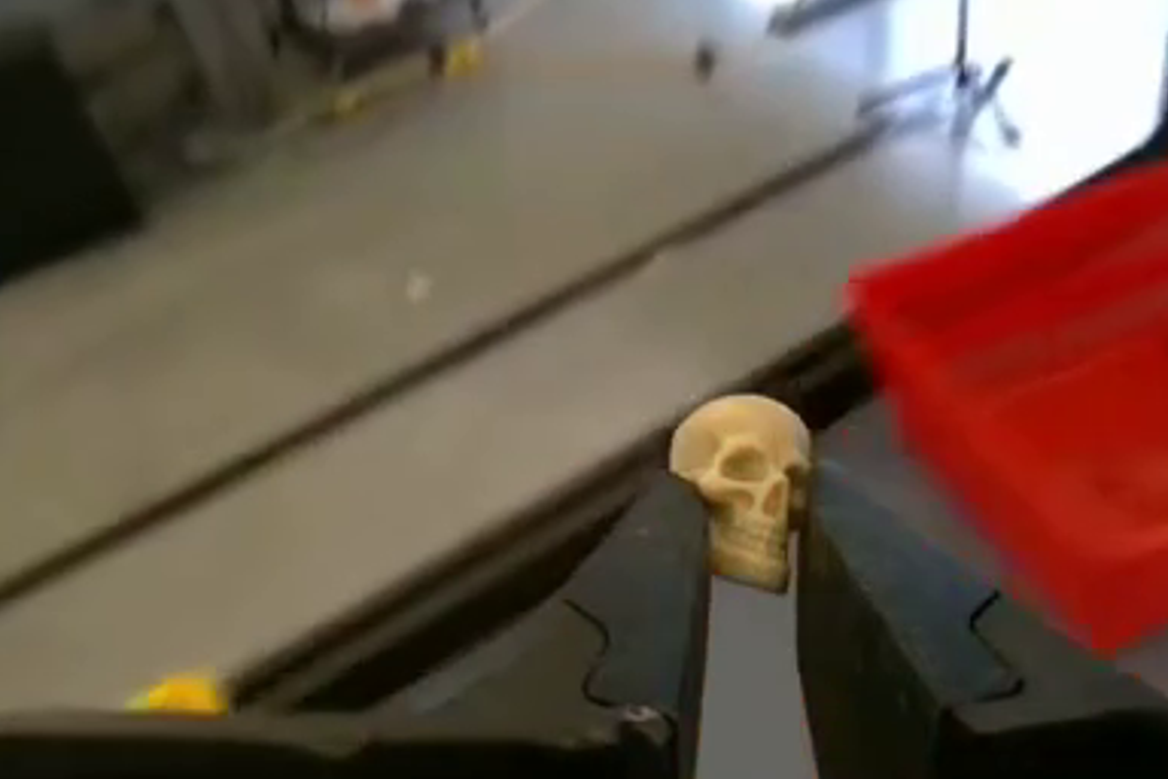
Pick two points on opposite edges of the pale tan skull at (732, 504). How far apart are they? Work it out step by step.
Physical size: about 2.1 cm
Edge pixels: (722, 576), (750, 392)
Apparent size = sqrt((750 - 722)^2 + (576 - 392)^2) = 186 px
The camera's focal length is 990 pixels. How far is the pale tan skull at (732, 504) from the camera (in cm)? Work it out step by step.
Distance from the camera = focal length * physical size / apparent size = 990 * 2.1 / 186 = 11.2 cm
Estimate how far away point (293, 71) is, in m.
3.02
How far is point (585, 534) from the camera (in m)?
0.28
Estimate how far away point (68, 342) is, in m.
2.00
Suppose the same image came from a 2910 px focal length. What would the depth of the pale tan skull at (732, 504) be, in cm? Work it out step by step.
Distance from the camera = focal length * physical size / apparent size = 2910 * 2.1 / 186 = 32.9 cm
